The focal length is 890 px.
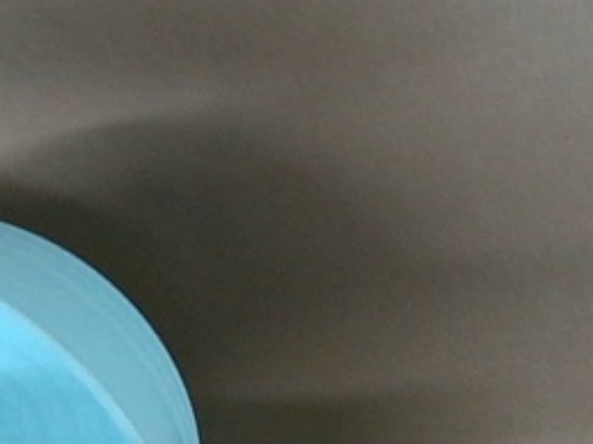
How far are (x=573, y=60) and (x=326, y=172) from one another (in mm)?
49

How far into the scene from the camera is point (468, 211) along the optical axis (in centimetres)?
17.2

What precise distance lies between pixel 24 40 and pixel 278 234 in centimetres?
6.2

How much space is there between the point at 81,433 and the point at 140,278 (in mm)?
38

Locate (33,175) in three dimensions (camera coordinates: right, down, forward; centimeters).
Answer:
(-5.3, -0.9, 17.4)

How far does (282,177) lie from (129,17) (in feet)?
0.138

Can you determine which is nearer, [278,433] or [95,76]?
[95,76]

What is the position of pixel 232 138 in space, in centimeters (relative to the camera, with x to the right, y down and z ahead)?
(-1.3, -1.6, 17.1)

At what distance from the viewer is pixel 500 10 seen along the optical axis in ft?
0.523

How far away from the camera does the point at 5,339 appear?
0.601ft

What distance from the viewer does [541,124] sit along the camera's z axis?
16.5 centimetres

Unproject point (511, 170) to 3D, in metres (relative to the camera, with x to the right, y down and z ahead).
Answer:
(0.040, -0.010, 0.168)

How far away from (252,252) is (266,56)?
0.129ft

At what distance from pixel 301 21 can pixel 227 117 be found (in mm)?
23

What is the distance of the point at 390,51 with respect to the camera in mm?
163

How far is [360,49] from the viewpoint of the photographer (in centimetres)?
16.3

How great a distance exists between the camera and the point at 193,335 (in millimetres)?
184

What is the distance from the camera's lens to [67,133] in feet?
0.559

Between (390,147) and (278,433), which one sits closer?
(390,147)

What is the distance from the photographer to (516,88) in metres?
0.164
